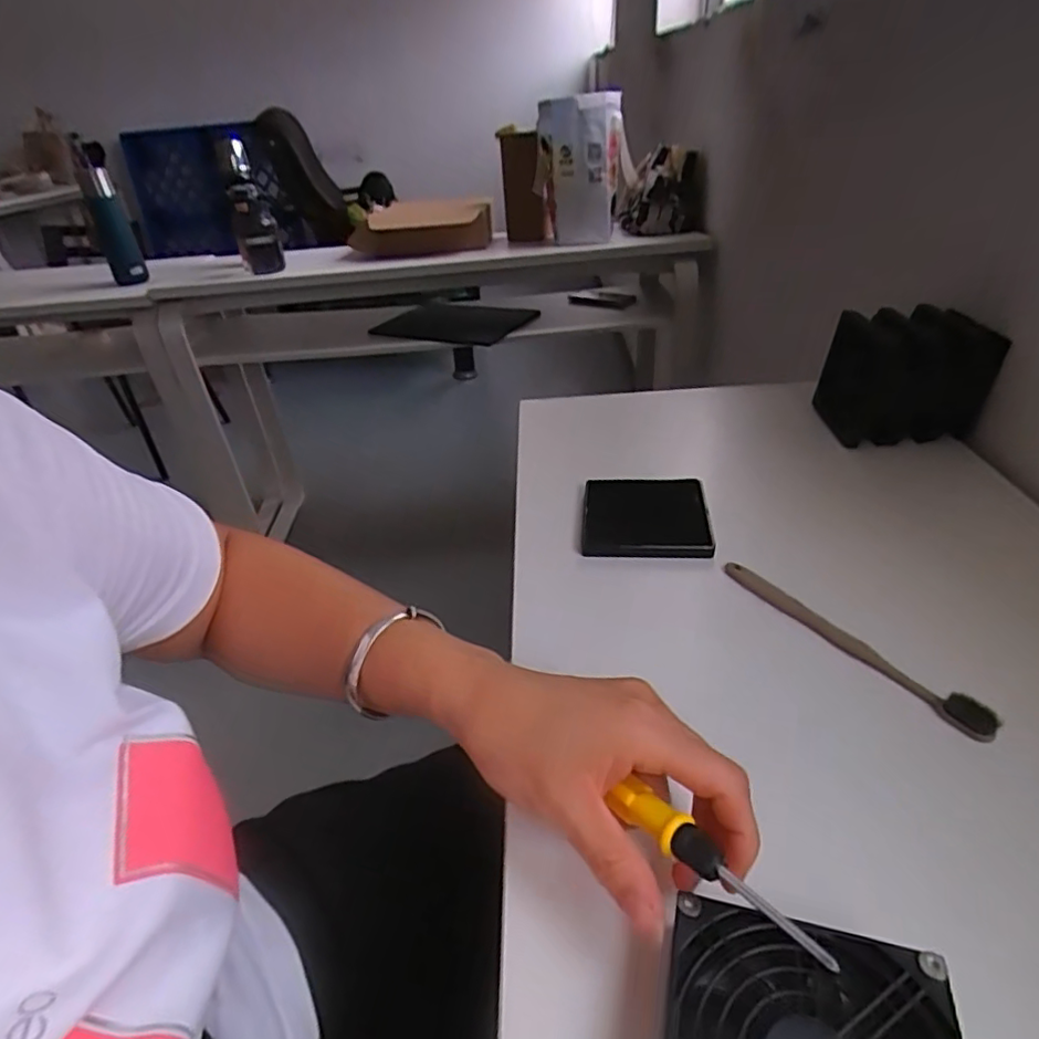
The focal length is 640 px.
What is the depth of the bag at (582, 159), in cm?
132.5
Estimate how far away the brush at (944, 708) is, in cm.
38.6
